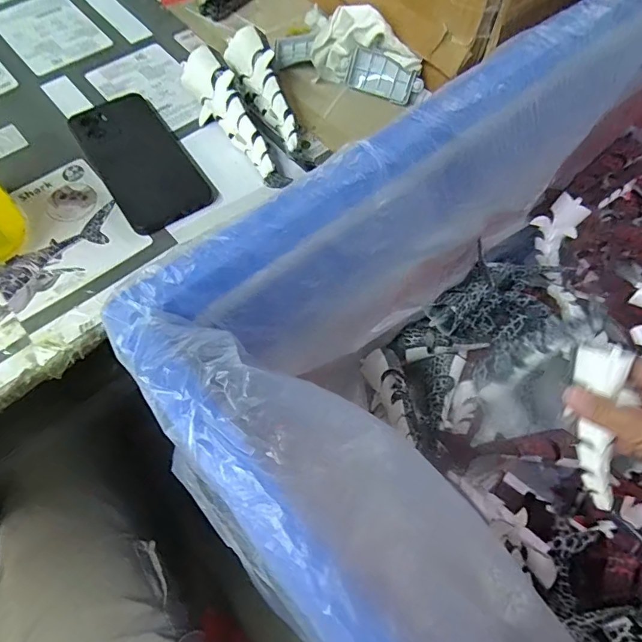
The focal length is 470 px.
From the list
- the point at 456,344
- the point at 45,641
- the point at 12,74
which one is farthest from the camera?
the point at 456,344

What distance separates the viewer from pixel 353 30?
1.537 ft

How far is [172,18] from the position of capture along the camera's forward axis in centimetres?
55.5

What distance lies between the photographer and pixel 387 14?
454 millimetres

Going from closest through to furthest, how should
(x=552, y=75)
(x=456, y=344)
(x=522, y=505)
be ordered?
(x=552, y=75) < (x=522, y=505) < (x=456, y=344)

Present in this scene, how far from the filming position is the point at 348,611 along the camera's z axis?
0.191 metres

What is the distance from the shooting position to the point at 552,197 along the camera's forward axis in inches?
28.16

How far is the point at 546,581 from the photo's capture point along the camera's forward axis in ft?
1.550

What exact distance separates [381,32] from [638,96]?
47.8cm

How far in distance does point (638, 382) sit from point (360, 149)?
0.306m

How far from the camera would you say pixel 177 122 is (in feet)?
1.549

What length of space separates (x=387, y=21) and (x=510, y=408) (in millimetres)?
491

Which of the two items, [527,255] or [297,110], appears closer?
[297,110]

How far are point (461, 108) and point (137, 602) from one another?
1.710 ft

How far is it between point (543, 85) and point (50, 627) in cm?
65.3

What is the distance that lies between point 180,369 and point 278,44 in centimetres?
43.8

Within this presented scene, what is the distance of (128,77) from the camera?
1.662 feet

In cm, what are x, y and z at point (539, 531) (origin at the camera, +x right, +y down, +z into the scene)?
(25.7, 24.8, 55.8)

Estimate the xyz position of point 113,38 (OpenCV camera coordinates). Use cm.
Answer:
(-23.4, -31.9, 53.3)

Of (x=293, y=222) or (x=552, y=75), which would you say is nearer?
(x=293, y=222)

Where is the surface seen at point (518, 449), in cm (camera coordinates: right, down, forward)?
(25.1, 16.3, 60.2)

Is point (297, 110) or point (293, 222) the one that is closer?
point (293, 222)

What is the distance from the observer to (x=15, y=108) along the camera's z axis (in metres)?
0.484
